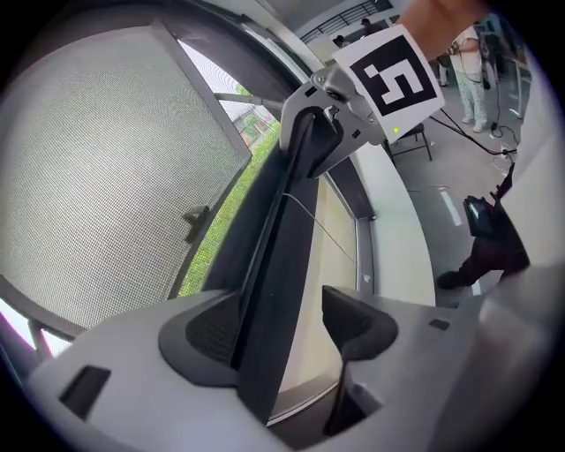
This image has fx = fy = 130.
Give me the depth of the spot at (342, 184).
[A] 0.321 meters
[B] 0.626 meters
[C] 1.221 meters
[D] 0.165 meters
B
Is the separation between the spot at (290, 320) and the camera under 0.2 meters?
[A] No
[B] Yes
B
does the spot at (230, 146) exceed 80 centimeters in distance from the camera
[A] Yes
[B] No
B
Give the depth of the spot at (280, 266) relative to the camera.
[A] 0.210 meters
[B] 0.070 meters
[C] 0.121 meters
C
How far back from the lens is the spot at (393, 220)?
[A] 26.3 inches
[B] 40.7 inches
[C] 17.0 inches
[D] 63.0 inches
A
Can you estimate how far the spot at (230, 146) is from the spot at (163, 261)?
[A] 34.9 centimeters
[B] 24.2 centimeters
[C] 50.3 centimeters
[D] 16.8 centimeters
C
